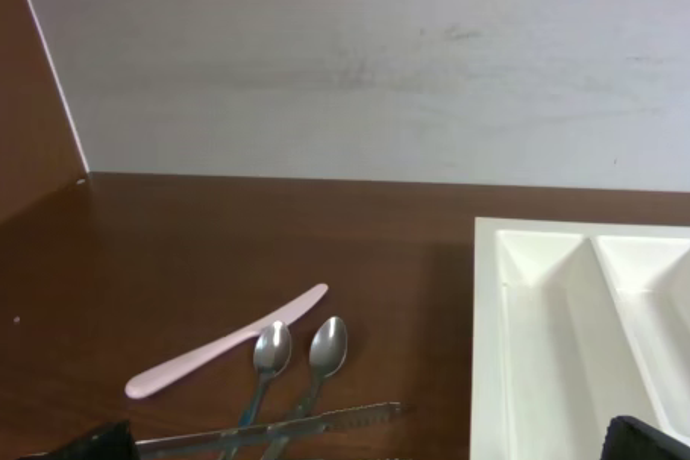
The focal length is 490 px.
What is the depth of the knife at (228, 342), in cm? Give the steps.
Real size ~ 16.3 cm
Edge pixels: (126, 393), (321, 296)
Size in pixels = sqrt((321 - 126)**2 + (393 - 296)**2) = 218 px
Depth = focal length * real size / size in pixels = 490 * 16.3 / 218 = 36.6 cm
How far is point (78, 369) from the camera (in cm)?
36.0
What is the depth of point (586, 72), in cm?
51.7
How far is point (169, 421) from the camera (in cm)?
31.6
